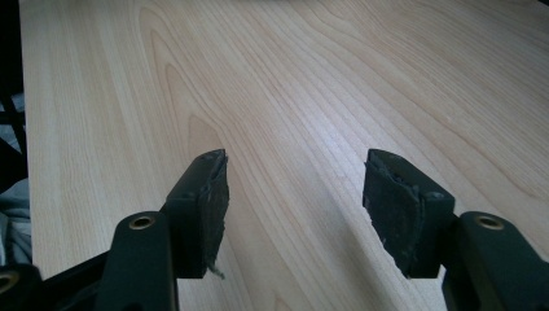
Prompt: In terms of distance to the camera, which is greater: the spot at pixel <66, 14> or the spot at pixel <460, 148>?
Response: The spot at pixel <66, 14>.

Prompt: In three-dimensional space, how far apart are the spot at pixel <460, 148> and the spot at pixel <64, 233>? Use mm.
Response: Around 239 millimeters.

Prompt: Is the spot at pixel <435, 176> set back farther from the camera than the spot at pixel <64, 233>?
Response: No.

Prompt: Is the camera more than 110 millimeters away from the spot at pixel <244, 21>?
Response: Yes.

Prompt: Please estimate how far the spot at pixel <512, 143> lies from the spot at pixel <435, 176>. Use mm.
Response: Around 43 millimeters.

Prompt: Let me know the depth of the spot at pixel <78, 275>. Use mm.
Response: Around 61 millimeters.

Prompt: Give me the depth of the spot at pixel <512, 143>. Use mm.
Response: Around 143 millimeters.

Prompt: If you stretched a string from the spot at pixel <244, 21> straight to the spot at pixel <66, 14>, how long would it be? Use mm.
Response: Around 204 millimeters.

